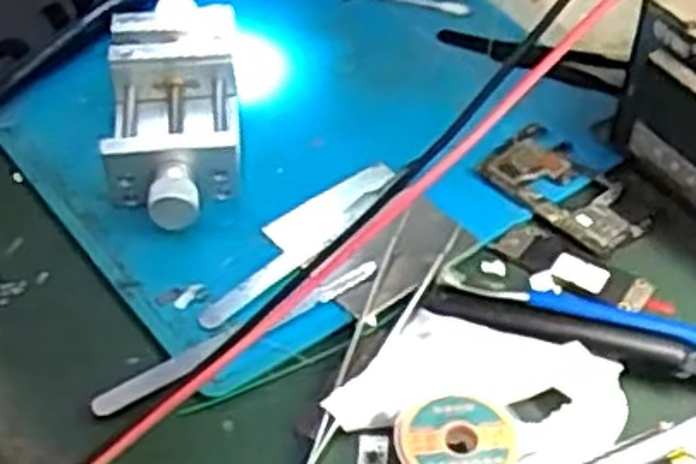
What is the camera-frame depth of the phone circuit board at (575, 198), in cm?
45.5
